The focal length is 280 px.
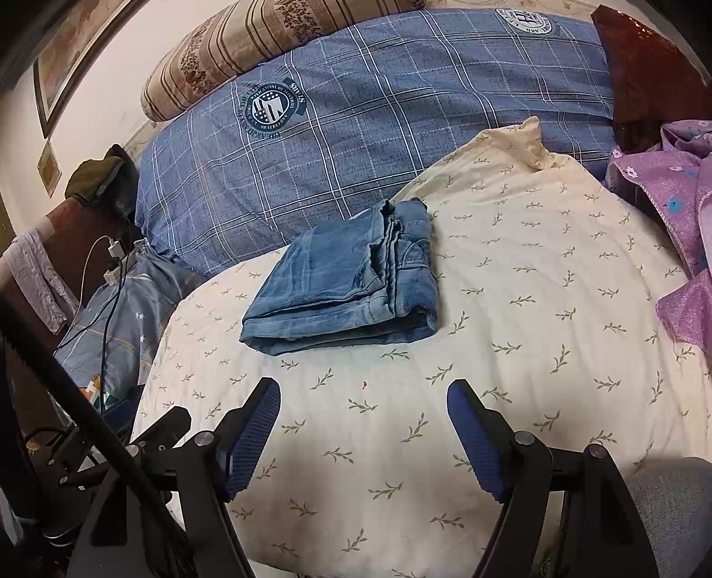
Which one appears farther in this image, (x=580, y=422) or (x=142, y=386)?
(x=142, y=386)

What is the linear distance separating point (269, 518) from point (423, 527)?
0.434ft

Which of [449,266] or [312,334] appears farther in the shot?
[449,266]

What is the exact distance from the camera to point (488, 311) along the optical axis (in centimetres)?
25.6

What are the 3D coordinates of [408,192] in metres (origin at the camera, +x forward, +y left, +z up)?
(0.482, -0.094, 0.176)

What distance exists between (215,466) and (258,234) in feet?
1.884

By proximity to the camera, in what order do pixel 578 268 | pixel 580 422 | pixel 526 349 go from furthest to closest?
pixel 578 268
pixel 526 349
pixel 580 422

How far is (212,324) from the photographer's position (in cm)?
42.9

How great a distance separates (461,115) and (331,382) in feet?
1.537

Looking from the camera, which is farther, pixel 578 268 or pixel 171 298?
pixel 171 298

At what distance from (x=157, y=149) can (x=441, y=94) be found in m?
0.736

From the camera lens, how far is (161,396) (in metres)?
0.333

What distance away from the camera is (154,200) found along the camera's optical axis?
0.608 metres

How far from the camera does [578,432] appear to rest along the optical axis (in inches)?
5.51

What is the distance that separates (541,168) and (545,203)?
0.275ft

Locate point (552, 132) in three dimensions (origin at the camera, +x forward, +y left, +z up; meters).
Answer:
(0.351, -0.346, 0.287)

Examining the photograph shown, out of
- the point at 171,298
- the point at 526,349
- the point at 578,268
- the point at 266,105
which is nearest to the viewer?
the point at 526,349

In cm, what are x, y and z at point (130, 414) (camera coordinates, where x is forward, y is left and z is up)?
(34.2, 40.6, -21.6)

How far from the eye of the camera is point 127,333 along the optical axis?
1.496ft

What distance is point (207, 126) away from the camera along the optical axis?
523 millimetres

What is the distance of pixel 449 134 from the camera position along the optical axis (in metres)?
0.433

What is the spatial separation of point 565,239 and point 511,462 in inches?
13.36

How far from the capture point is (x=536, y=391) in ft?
0.589
